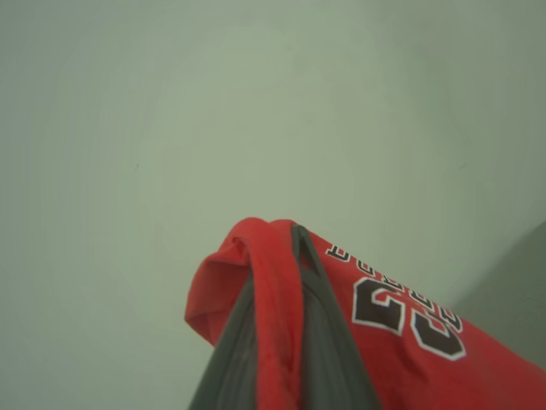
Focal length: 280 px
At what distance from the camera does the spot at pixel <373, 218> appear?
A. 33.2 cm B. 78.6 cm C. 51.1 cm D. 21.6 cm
C
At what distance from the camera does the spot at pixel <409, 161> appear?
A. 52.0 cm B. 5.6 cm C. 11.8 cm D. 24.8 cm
A
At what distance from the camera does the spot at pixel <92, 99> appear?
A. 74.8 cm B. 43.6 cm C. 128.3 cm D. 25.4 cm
B
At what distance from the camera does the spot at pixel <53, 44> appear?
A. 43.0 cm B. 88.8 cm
A
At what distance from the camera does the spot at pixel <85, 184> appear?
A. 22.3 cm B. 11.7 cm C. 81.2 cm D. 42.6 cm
D
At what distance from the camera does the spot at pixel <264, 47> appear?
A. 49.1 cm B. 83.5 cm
A
